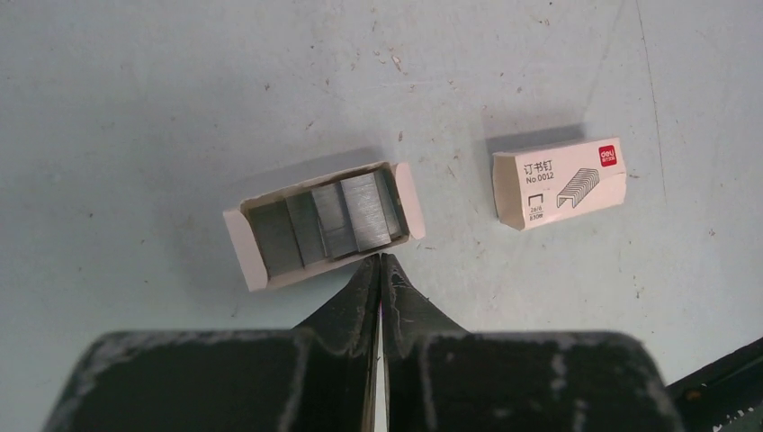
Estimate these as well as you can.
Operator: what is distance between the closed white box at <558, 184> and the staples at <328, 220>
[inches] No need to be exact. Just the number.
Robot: 4
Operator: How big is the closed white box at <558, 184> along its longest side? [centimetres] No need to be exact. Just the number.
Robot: 6
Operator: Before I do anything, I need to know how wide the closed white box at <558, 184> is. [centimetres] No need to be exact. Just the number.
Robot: 3
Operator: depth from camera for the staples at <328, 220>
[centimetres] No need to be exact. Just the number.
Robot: 14
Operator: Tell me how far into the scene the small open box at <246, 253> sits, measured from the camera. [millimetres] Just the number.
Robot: 125
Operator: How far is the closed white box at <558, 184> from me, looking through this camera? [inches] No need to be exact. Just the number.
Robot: 6
